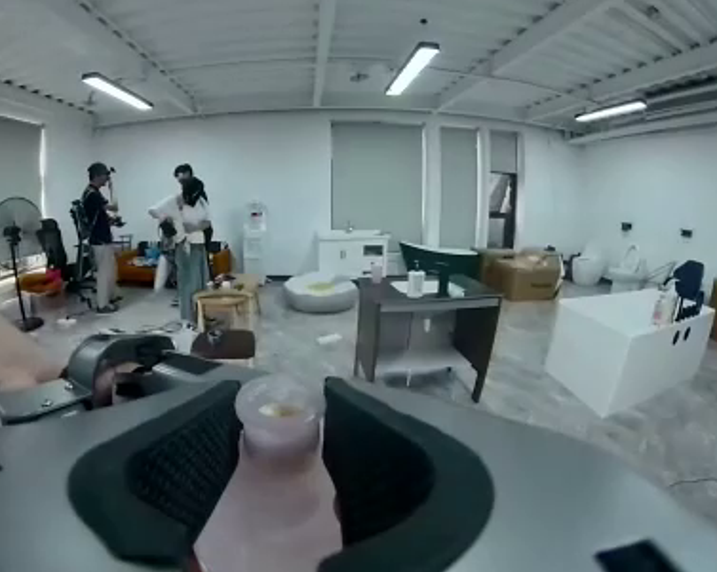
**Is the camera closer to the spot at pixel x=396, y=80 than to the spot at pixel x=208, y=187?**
yep

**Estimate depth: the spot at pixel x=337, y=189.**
14.2 feet

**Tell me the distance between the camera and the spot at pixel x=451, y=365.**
6.7 feet

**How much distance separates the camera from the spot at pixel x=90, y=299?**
8.8 feet

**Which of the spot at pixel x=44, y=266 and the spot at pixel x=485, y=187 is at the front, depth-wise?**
the spot at pixel x=44, y=266

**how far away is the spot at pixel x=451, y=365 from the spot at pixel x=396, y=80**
9.1 feet

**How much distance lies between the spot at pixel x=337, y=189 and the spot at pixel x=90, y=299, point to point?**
12.9 feet

